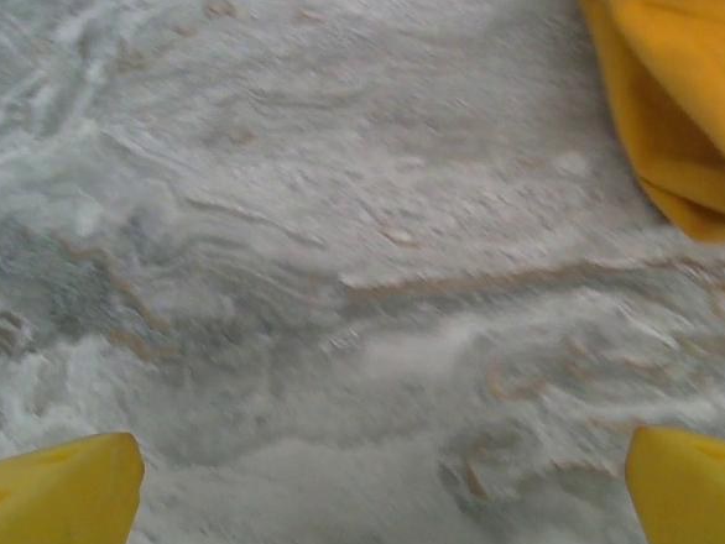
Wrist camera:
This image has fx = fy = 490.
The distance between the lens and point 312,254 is 16 cm.
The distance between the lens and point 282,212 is 17 cm.
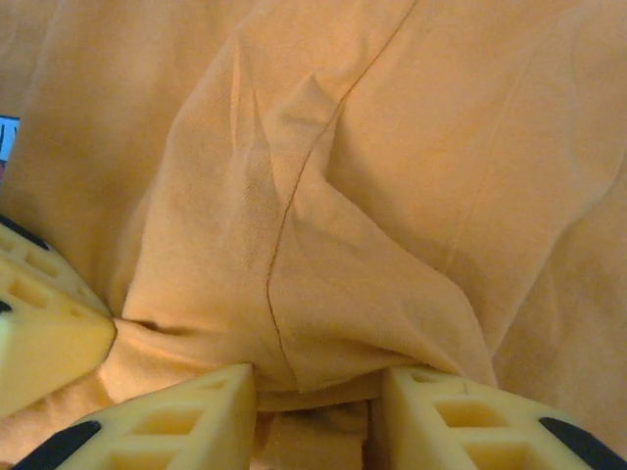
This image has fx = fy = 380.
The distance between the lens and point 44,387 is 10 cm.
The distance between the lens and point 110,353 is 11 cm.
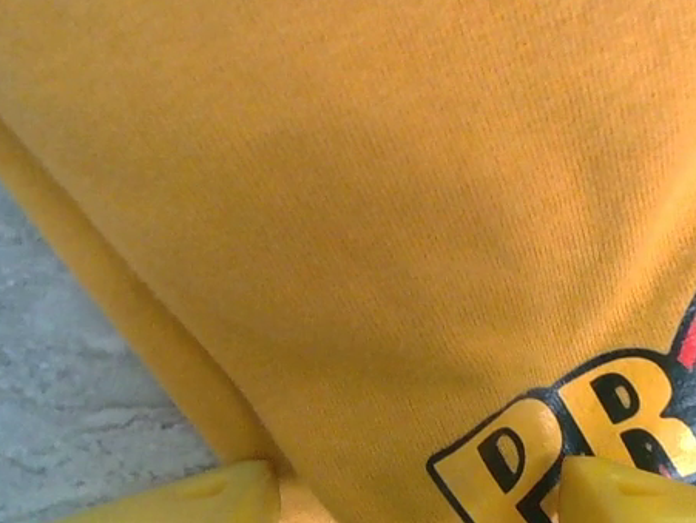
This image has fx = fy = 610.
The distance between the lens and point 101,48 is 7 cm.
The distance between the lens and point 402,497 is 9 cm.
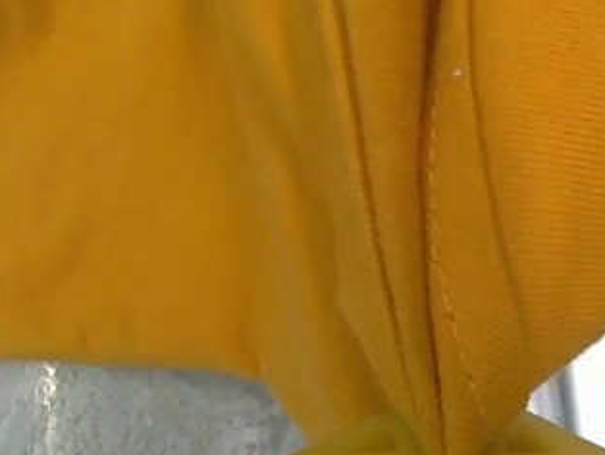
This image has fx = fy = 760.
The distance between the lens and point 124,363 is 23 cm.
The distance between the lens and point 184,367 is 22 cm.
